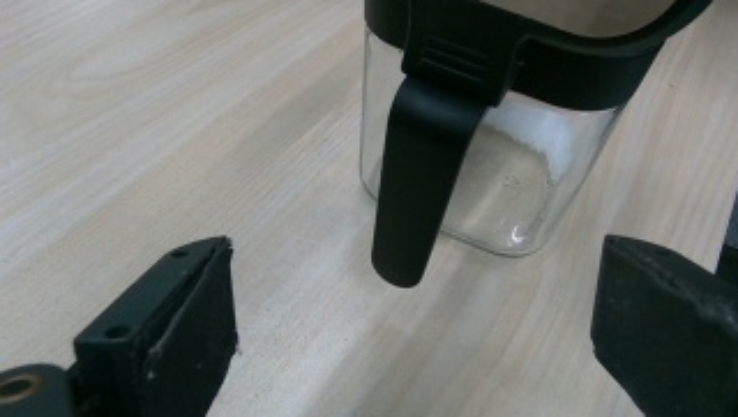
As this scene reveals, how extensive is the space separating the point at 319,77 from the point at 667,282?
0.18 m

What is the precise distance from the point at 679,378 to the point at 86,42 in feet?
0.87

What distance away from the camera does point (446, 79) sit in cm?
10.9

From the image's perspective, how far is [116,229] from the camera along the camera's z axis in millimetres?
173

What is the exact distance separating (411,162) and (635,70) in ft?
0.18

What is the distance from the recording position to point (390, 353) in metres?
0.15

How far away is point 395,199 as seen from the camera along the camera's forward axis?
0.12 metres

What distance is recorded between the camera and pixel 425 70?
11.0cm

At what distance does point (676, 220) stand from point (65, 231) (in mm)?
221

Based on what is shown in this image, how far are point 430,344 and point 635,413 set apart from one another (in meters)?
0.06

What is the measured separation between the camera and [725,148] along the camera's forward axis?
21.5 cm

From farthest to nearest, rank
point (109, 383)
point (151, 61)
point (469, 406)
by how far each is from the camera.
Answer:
point (151, 61), point (469, 406), point (109, 383)

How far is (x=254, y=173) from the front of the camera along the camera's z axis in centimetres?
19.2

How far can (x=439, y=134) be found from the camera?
0.355 feet

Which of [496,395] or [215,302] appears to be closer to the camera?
[215,302]

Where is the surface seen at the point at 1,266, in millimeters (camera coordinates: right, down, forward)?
(-119, 19, 161)

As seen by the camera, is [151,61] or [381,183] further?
[151,61]

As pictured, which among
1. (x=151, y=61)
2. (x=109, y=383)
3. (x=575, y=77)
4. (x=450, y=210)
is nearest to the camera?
(x=109, y=383)

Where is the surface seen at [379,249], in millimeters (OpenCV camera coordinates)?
(3, 11, 137)

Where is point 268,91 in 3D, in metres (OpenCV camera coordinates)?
(-0.044, -0.052, 0.224)

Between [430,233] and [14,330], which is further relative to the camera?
[14,330]

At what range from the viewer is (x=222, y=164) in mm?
194

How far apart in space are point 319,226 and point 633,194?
123 mm
